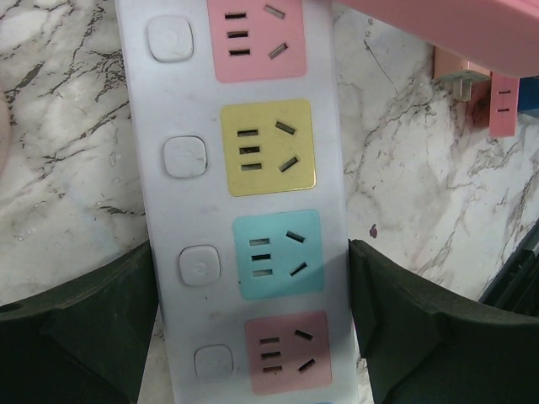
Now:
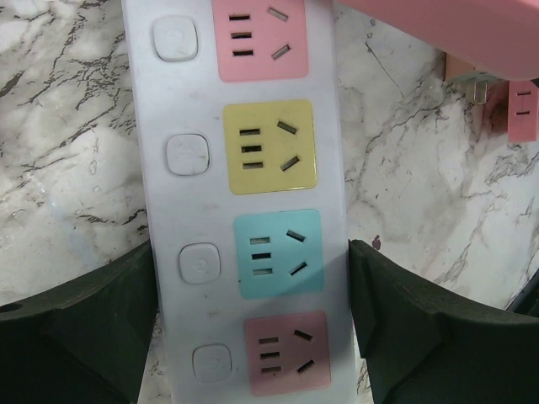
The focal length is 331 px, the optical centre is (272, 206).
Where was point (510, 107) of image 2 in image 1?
[492, 104]
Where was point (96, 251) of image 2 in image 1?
[116, 242]
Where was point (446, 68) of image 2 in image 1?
[435, 67]
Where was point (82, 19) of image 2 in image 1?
[101, 11]
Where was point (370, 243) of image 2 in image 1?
[368, 235]
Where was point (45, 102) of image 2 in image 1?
[65, 93]
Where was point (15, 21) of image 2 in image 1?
[35, 11]
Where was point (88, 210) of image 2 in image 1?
[108, 202]
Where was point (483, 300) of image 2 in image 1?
[465, 284]
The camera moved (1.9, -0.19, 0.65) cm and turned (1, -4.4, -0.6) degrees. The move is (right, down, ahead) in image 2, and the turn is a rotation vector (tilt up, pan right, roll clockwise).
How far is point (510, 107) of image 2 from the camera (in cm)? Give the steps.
In image 1: (492, 104)
Lens distortion: small
With the camera's turn undone = (492, 104) rotated by (-1, 4.4, 0.6) degrees = (530, 107)
Disparity in x = 530 - 510 = 20 px
Pixels from centre = 530 - 272 = 258 px
Depth = (focal length * move right - pixels from centre * move ahead) / disparity = (331 * 1.9 - 258 * 0.65) / 20 = (628.9 - 167.7) / 20 = 461.2 / 20 = 23.1 cm
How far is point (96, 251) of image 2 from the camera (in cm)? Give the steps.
In image 1: (116, 242)
Lens distortion: small
With the camera's turn undone = (116, 242) rotated by (-1, 4.4, 0.6) degrees = (145, 245)
Disparity in x = 145 - 96 = 49 px
Pixels from centre = 145 - 272 = -127 px
Depth = (focal length * move right - pixels from centre * move ahead) / disparity = (331 * 1.9 - (-127) * 0.65) / 49 = (628.9 - (-82.55)) / 49 = 711.45 / 49 = 14.5 cm
